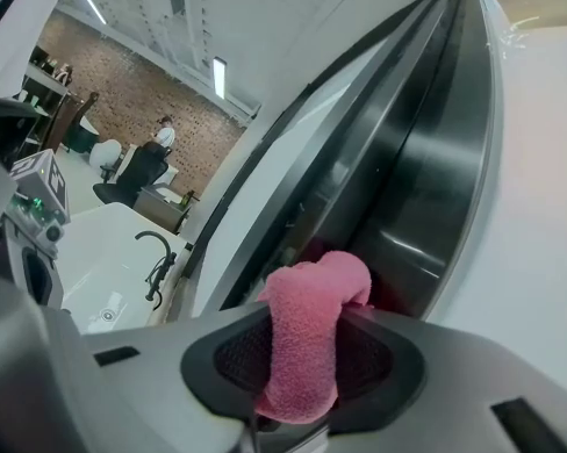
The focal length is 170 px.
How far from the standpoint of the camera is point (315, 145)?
0.582 feet

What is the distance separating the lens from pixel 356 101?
0.159 meters

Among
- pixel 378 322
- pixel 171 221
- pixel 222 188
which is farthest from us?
pixel 222 188

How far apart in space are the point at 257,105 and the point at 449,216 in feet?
12.990

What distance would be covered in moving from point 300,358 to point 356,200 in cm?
11.6

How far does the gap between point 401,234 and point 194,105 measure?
15.791ft

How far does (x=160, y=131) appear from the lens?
2.607m

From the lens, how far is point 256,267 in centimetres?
16.9

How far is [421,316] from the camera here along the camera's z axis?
0.083 meters

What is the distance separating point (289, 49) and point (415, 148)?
83.03 inches

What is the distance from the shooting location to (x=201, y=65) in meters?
2.479

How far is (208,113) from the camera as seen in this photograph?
3.511 m

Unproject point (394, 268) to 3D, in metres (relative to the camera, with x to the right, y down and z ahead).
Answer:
(0.071, 0.029, 0.100)

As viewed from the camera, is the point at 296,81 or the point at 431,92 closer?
the point at 431,92

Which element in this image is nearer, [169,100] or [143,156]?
[143,156]

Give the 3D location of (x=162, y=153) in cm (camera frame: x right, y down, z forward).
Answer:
(-161.8, -91.8, 201.2)

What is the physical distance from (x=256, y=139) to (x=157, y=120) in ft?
9.204

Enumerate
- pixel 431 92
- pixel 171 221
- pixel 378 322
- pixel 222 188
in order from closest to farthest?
pixel 378 322, pixel 431 92, pixel 171 221, pixel 222 188

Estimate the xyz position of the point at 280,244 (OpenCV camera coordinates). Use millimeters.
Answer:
(-3, 16, 161)

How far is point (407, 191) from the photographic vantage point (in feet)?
0.377

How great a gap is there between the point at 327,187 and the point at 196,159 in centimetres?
436.2

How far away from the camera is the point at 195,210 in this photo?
2.669 metres

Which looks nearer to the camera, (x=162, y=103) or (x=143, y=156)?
(x=143, y=156)
